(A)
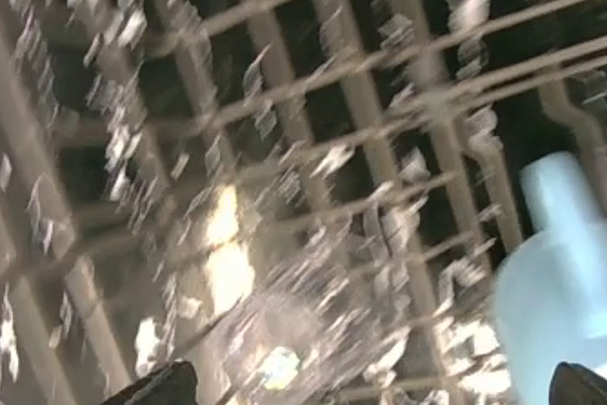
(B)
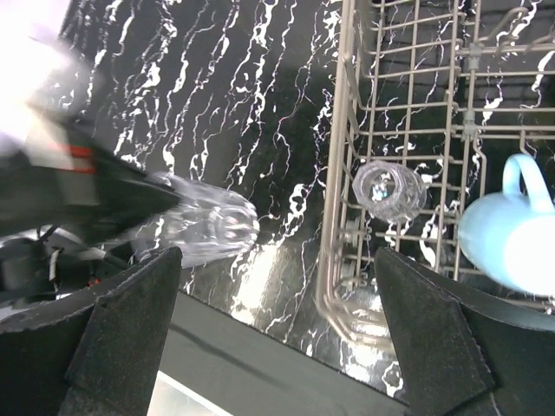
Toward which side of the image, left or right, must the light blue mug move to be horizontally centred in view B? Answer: left
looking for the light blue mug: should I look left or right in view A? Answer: right
